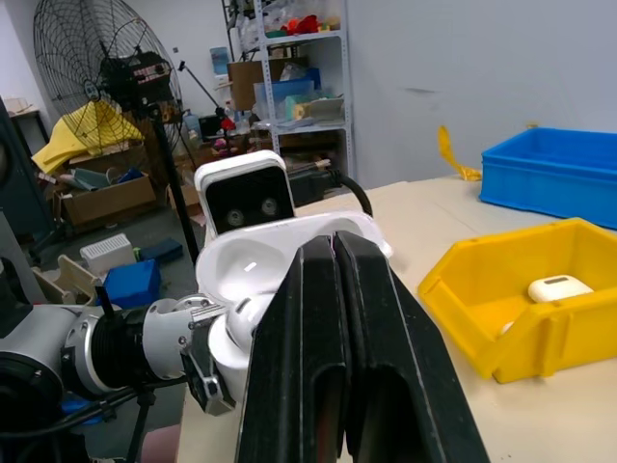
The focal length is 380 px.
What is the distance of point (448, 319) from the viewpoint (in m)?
0.342

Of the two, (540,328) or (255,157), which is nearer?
(255,157)

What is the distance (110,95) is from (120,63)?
10.9cm

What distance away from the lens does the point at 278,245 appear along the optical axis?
168 millimetres

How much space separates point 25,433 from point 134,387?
0.072m

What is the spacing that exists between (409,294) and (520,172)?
629 mm

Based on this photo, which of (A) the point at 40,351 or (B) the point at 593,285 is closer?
(A) the point at 40,351

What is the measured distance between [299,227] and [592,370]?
0.300 meters

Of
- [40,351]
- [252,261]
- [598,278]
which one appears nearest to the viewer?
[252,261]

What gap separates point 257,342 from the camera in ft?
0.203

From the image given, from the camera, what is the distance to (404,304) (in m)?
0.067

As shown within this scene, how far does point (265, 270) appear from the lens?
0.536 ft

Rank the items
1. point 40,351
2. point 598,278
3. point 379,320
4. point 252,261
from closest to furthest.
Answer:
point 379,320
point 252,261
point 40,351
point 598,278

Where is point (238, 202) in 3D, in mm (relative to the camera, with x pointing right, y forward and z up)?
(-33, 186, 15)

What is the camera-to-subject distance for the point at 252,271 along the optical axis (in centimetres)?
16.1

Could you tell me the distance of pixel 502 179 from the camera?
626 mm

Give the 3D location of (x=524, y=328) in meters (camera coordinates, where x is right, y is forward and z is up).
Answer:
(0.160, 0.277, -0.070)

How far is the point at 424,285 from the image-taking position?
0.382 m

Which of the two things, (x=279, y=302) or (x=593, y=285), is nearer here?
(x=279, y=302)

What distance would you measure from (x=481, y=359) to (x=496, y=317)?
0.340 ft

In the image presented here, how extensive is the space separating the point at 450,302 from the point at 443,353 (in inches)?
12.26

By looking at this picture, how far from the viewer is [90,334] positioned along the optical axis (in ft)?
0.865

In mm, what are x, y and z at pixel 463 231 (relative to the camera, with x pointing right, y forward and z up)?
(236, 570, 0)
